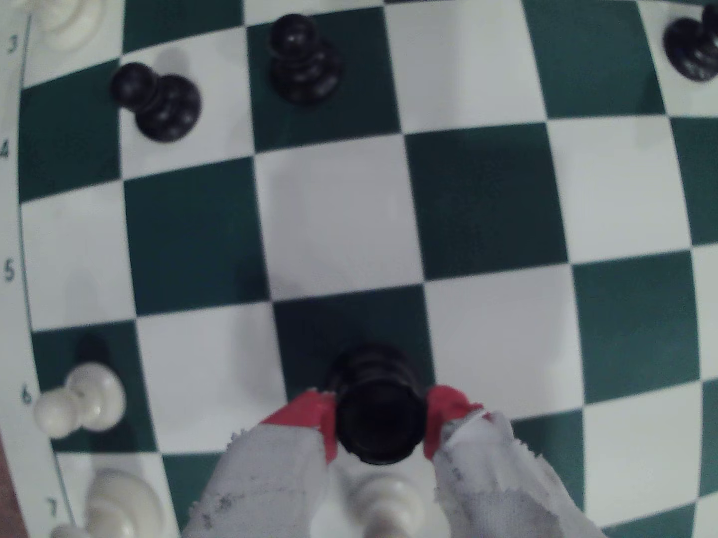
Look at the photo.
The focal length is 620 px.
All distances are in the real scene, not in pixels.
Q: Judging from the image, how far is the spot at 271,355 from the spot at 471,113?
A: 3.0 inches
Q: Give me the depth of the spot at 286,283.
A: 5.8 inches
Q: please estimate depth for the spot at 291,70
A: 5.4 inches
